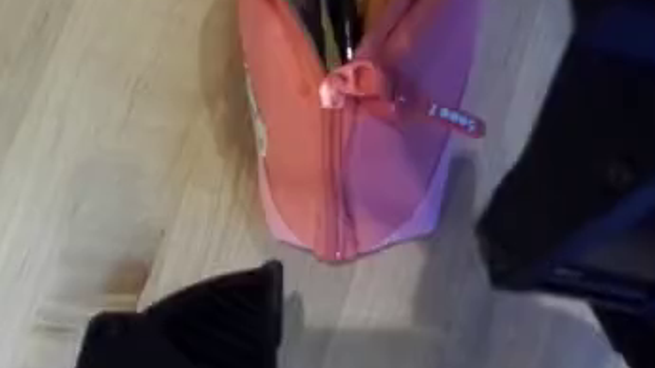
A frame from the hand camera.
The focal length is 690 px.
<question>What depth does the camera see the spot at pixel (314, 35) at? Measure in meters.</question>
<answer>0.294</answer>
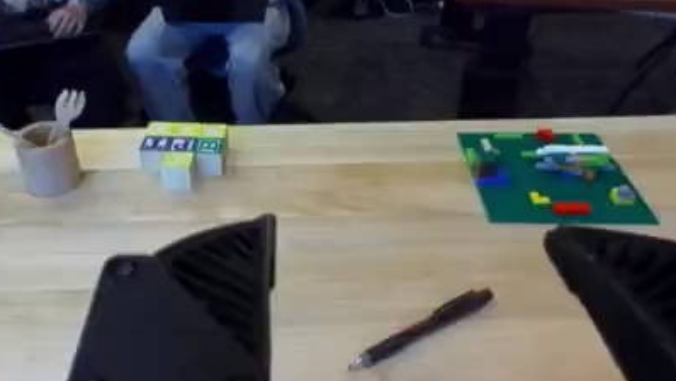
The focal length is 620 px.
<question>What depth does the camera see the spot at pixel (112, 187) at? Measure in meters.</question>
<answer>0.638</answer>
